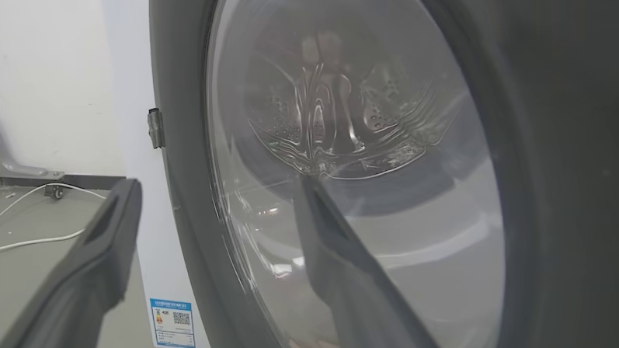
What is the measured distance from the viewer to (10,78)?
960 millimetres

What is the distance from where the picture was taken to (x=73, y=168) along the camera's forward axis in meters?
1.10

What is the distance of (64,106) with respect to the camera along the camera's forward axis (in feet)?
3.30

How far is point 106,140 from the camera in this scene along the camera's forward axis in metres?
1.06

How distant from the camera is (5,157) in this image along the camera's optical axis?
1.05 meters

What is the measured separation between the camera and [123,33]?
0.39 meters

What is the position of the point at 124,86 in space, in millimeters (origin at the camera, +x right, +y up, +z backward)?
(-218, 104, -418)

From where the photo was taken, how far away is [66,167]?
1.10m

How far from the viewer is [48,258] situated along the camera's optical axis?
0.84 metres

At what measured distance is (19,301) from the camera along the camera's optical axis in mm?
715
